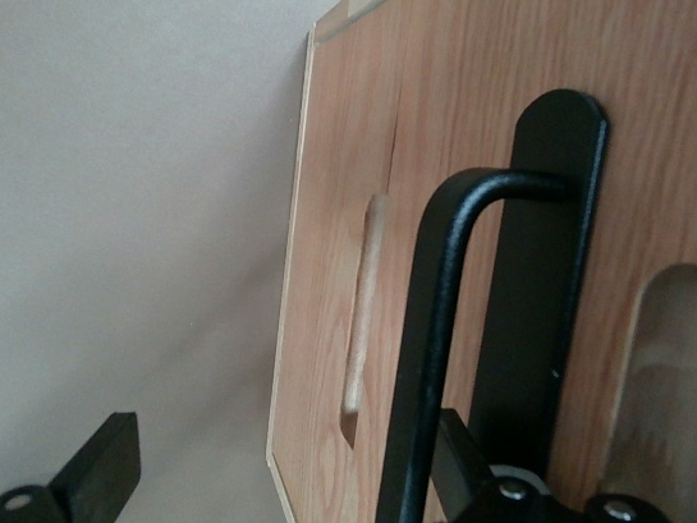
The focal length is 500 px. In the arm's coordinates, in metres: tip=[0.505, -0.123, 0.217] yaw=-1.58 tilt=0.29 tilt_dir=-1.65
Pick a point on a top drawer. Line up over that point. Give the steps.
Top drawer: at (634, 113)
Spot straight below the gripper: (217, 258)
Offset right in the image ≈ 0.065 m
Offset up in the image ≈ 0.088 m
Image right, in the arm's axes = (cos(yaw), sin(yaw)) = (cos(-1.58), sin(-1.58)) = (-0.009, -1.000)
Image up, in the arm's axes = (-sin(yaw), cos(yaw)) = (1.000, -0.009)
Move = offset right · image right + offset up · image up = 0.065 · (-0.009, -1.000) + 0.088 · (1.000, -0.009) = (0.087, -0.066) m
Target = tip + move = (0.505, -0.123) + (0.087, -0.066) = (0.592, -0.189) m
Length of the move = √(0.087² + (-0.066)²) = 0.109 m
Lined up to begin with (within 0.02 m)? 0.109 ≥ 0.02, so no
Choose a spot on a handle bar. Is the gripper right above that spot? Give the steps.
Handle bar: at (427, 344)
Spot straight below the gripper: (217, 258)
Offset right in the image ≈ 0.024 m
Offset up in the image ≈ 0.035 m (measured parallel to the ground, though from here the point appears below the landing spot)
Image right, in the arm's axes = (cos(yaw), sin(yaw)) = (cos(-1.58), sin(-1.58)) = (-0.009, -1.000)
Image up, in the arm's axes = (-sin(yaw), cos(yaw)) = (1.000, -0.009)
Move = offset right · image right + offset up · image up = 0.024 · (-0.009, -1.000) + 0.035 · (1.000, -0.009) = (0.035, -0.024) m
Target = tip + move = (0.505, -0.123) + (0.035, -0.024) = (0.540, -0.147) m
Length of the move = √(0.035² + (-0.024)²) = 0.042 m
Lined up (within 0.02 m)? 0.042 ≥ 0.02, so no
